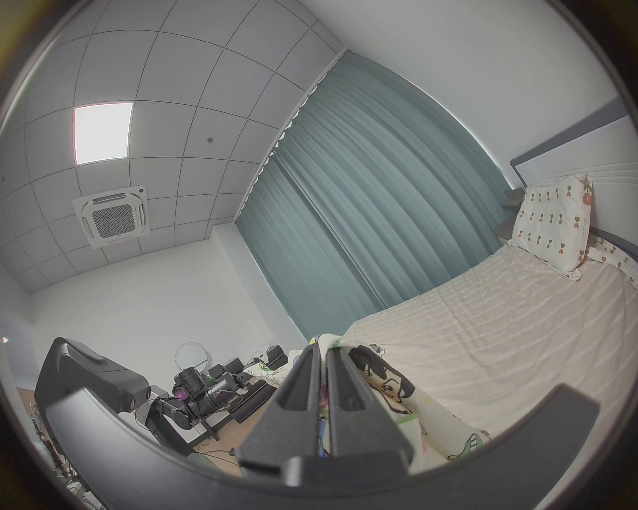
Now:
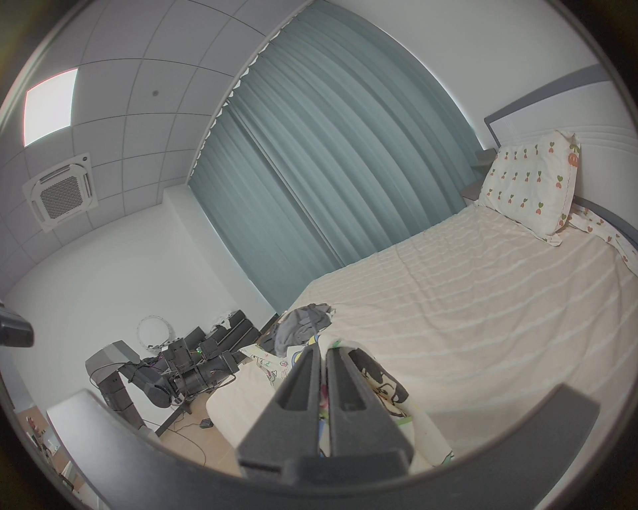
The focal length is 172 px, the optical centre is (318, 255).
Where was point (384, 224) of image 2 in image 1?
[425, 267]
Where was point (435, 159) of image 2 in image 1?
[468, 202]
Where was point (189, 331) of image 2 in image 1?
[227, 361]
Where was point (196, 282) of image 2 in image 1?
[238, 315]
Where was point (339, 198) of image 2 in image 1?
[382, 243]
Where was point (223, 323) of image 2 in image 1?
[261, 357]
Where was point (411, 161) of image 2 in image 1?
[447, 207]
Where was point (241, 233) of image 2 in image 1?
[285, 272]
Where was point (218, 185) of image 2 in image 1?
[265, 227]
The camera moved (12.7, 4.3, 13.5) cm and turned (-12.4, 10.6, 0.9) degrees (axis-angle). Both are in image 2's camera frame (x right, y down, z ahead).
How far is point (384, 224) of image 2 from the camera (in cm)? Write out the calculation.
In image 1: (425, 267)
Lens distortion: too large to triangulate
Estimated depth: about 150.1 cm
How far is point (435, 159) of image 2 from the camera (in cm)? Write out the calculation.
In image 1: (468, 202)
Lens distortion: too large to triangulate
Estimated depth: about 112.0 cm
